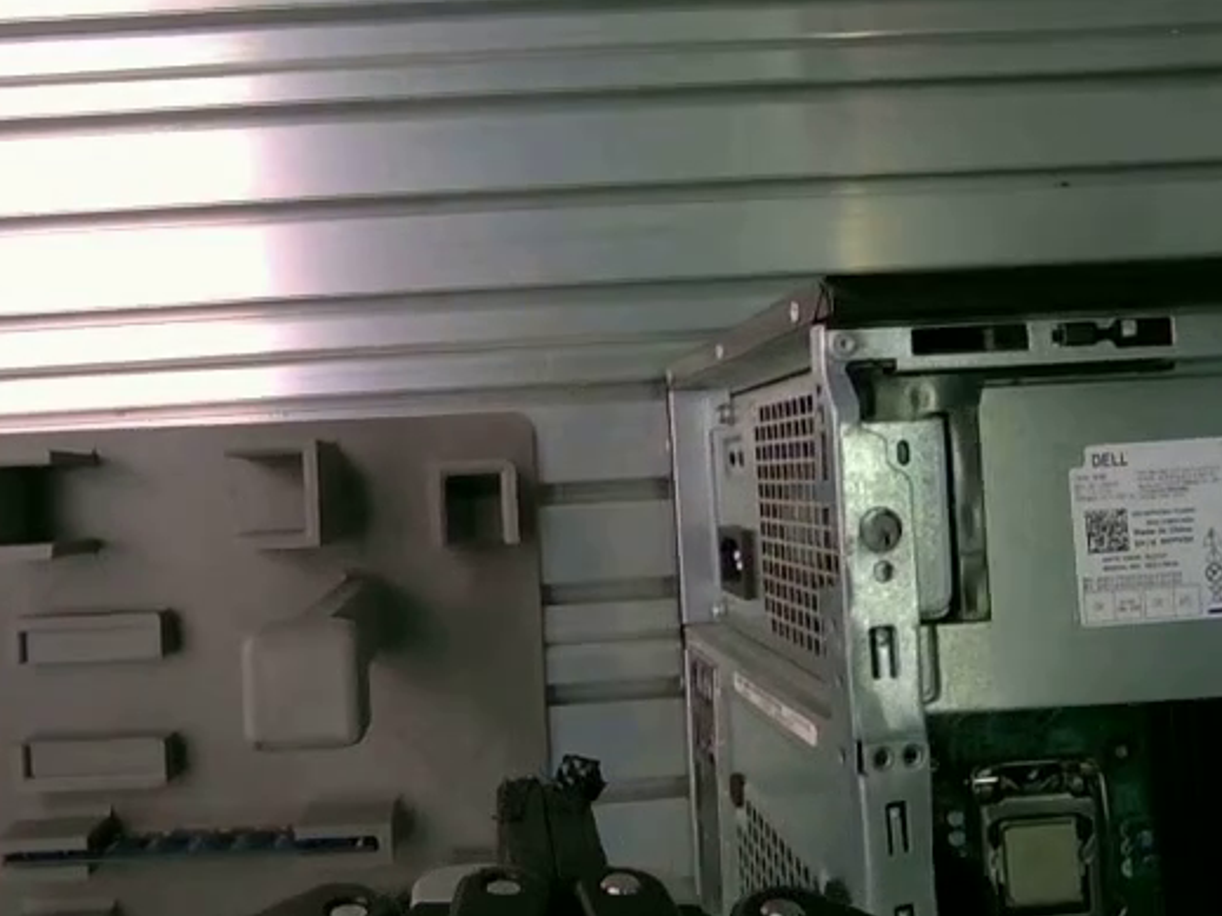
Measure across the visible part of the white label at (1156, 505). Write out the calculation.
Real size: about 4.2 cm
Endpoints: (1153, 444), (1163, 620)
Apparent size = sqrt((1163 - 1153)^2 + (620 - 444)^2) = 176 px
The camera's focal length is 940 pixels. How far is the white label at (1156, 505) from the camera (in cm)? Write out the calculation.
Depth = focal length * real size / apparent size = 940 * 4.2 / 176 = 22.4 cm
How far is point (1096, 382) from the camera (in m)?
0.217
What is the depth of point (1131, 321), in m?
0.208
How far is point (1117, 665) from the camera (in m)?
0.216
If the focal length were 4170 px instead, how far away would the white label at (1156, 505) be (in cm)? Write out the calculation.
Depth = focal length * real size / apparent size = 4170 * 4.2 / 176 = 99.5 cm
